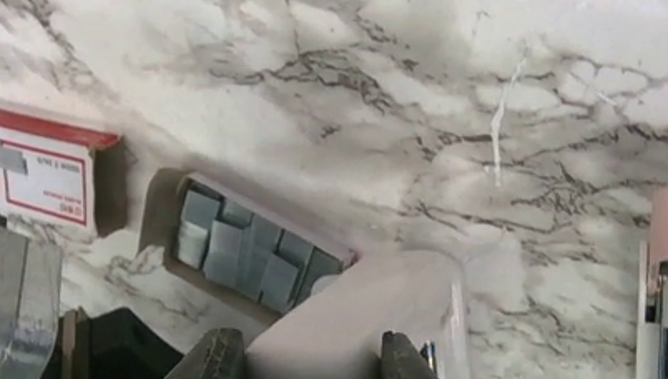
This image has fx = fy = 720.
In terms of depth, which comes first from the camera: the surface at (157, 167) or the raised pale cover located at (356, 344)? The raised pale cover located at (356, 344).
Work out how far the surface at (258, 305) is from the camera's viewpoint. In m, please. 0.273 meters.
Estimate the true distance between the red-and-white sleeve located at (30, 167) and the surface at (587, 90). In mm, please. 206 millimeters.
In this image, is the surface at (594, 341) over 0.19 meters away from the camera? Yes.
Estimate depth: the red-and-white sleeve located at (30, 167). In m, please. 0.284 meters.
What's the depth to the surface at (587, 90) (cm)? 21.4 centimeters.
